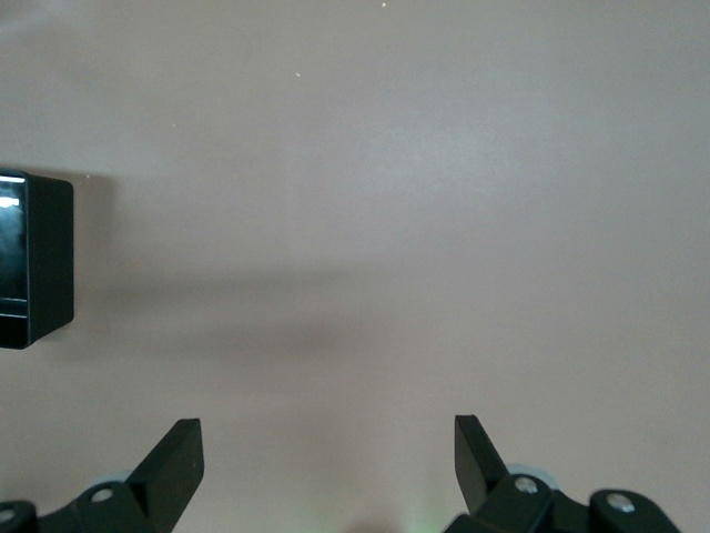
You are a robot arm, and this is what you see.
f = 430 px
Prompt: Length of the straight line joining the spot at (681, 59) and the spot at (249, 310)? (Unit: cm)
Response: 71.1

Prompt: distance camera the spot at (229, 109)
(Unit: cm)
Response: 62.2

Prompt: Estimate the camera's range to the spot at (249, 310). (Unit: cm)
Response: 66.6

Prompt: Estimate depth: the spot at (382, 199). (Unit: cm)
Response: 63.1

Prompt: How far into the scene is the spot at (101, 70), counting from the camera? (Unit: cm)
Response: 62.2

